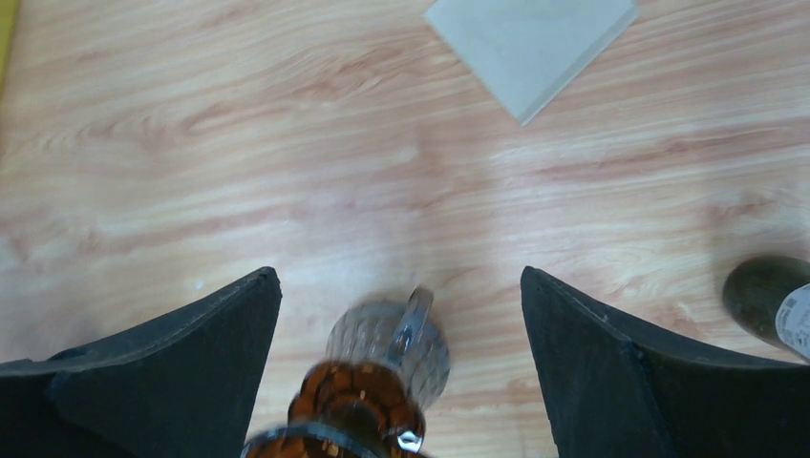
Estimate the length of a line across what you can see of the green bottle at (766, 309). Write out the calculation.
Physical span ≈ 6.3 cm
Edge pixels: (766, 256), (766, 341)
Span in the image = 341 − 256 = 85 px
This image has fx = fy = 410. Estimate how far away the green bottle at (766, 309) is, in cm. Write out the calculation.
Depth = focal length × physical span / span in the image = 410 × 6.3 / 85 = 30.4 cm
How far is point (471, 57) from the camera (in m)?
0.321
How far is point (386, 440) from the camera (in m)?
0.230
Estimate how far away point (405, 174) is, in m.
0.348
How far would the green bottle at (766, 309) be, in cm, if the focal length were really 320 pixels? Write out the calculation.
Depth = focal length × physical span / span in the image = 320 × 6.3 / 85 = 23.7 cm
